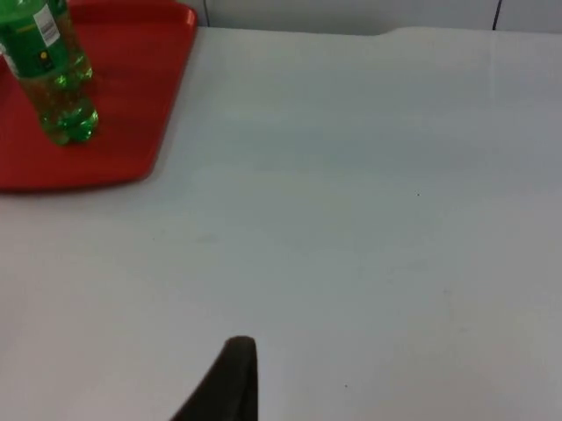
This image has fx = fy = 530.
(1) Would pixel <212, 264> be more than 30 centimeters from the camera in this shot?
Solution: yes
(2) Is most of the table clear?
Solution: Yes, most of it is bare.
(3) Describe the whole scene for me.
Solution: A green, see-through bottle lies on a flat red tray-like surface in the top left corner. The rest of the view is mostly a bare, pale table top. A dark shape, likely part of the gripper, pokes in from the bottom edge.
(4) How far does the camera sit from the tray at <141, 115>? [cm]
Solution: 64.1 centimeters
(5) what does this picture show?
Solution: A mostly empty pale table with a green bottle on a red surface at the upper left and a dark gripper-like part at the bottom.
